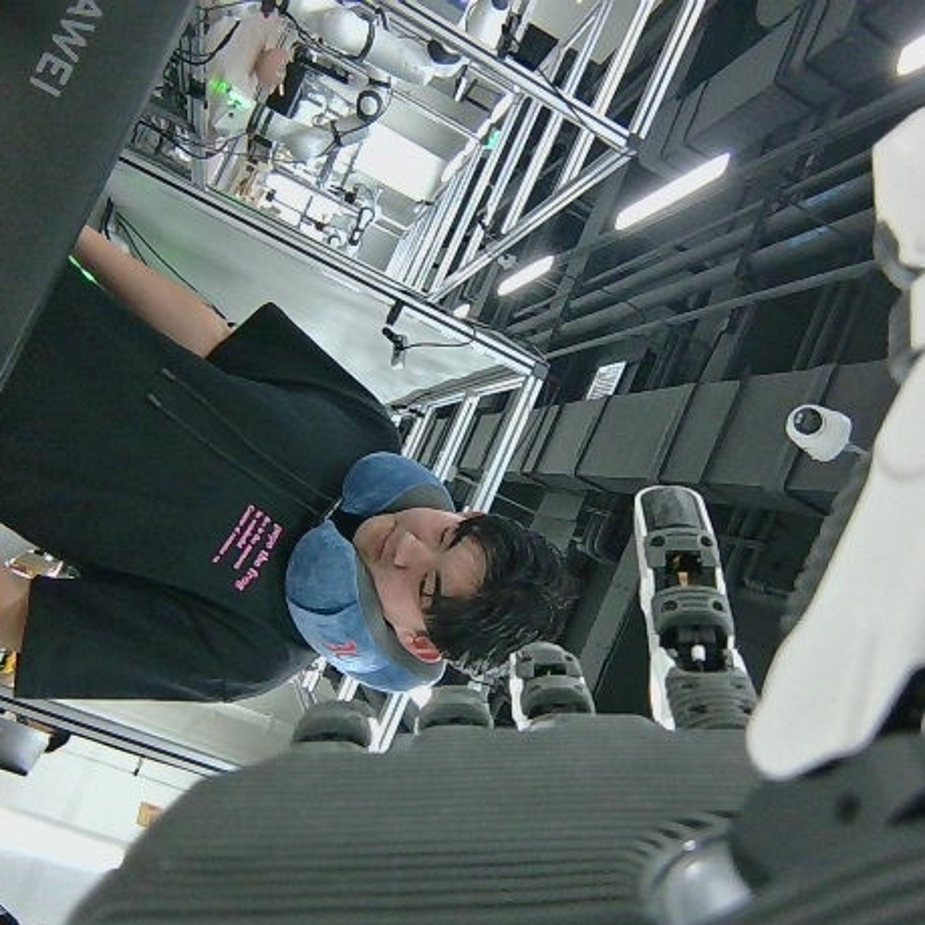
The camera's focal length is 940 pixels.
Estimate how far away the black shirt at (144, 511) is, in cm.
106.3
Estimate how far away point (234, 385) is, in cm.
107.1
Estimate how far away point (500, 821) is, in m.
0.080
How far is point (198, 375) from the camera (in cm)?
105.5
